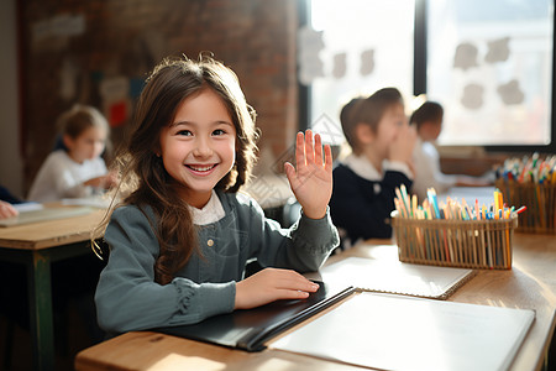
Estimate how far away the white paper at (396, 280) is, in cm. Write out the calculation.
Edge pixels: (322, 268), (461, 285)
Real size ≈ 28.6 cm
Apparent size = sqrt((461 - 322)^2 + (285 - 268)^2) = 140 px
Focal length ≈ 540 px
Depth = focal length * real size / apparent size = 540 * 28.6 / 140 = 110.3 cm
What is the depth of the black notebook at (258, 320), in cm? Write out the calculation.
Edge pixels: (181, 337), (354, 287)
Real size ≈ 27.1 cm
Apparent size = sqrt((354 - 181)^2 + (337 - 287)^2) = 180 px
Depth = focal length * real size / apparent size = 540 * 27.1 / 180 = 81.3 cm
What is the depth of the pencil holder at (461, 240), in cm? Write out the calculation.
Edge pixels: (395, 240), (512, 243)
Real size ≈ 25.8 cm
Apparent size = sqrt((512 - 395)^2 + (243 - 240)^2) = 117 px
Depth = focal length * real size / apparent size = 540 * 25.8 / 117 = 119.1 cm
